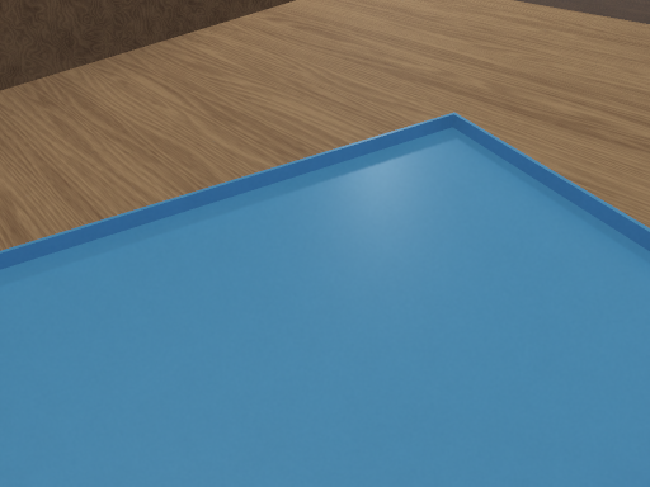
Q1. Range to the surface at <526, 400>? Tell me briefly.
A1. Looks like 18.1 cm.

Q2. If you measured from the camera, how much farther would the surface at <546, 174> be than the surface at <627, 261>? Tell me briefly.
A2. Close to 4.6 cm.

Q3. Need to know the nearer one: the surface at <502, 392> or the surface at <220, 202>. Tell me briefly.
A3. The surface at <502, 392> is nearer.

